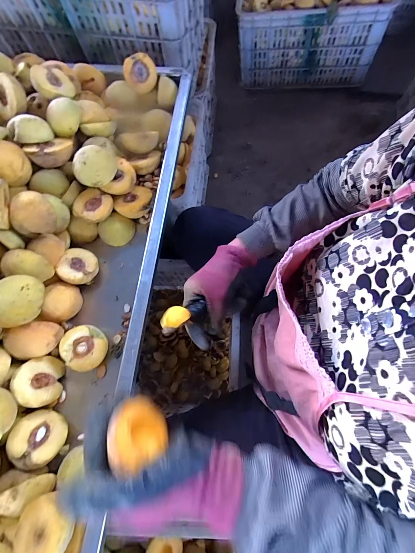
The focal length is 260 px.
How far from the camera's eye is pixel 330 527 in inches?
9.10

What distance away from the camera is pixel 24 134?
0.409 metres

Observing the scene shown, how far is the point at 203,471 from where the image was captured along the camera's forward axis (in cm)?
25.4

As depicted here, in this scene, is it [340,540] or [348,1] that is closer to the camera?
[340,540]

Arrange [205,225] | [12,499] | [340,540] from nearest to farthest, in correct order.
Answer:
[340,540]
[12,499]
[205,225]

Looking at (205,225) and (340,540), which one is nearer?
(340,540)

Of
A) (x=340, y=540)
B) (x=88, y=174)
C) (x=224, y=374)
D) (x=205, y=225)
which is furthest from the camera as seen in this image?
(x=224, y=374)

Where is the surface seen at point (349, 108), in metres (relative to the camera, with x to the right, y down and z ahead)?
(0.610, -0.722, 1.041)

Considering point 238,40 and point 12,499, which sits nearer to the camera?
point 12,499

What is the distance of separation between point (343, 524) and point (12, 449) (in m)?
0.383

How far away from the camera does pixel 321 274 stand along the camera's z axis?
0.287 meters

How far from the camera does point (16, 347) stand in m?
0.396

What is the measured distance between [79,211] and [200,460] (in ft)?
1.291

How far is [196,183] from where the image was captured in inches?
30.76

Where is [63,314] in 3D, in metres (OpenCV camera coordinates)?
(-0.227, 0.057, 0.432)

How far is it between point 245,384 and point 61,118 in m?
0.560

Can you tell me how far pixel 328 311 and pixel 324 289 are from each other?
0.024 meters

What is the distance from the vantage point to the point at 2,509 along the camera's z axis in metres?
0.342

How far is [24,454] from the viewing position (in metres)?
0.361

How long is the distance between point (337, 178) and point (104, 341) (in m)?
0.410

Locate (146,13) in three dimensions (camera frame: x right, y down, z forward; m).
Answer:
(-0.126, -0.550, 0.513)

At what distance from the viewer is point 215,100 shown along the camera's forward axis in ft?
3.285

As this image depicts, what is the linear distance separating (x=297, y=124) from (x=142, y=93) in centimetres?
77.6
